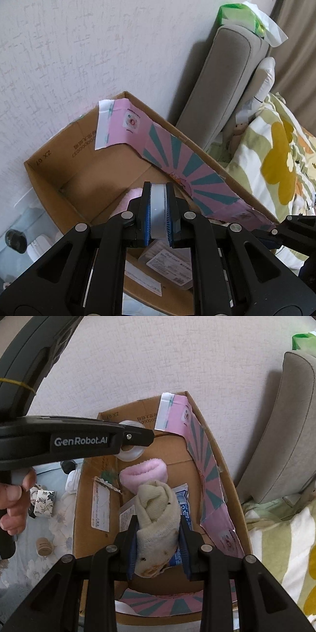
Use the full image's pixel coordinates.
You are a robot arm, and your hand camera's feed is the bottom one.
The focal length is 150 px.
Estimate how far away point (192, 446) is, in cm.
24.2
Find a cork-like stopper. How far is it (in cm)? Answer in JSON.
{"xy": [44, 546], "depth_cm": 20.8}
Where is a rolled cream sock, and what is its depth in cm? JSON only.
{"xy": [157, 510], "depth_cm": 10.5}
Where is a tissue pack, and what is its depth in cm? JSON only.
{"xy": [43, 503], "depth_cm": 26.1}
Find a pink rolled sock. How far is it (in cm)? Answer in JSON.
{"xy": [144, 471], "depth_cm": 21.8}
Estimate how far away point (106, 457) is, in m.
0.233
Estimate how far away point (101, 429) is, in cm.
10.4
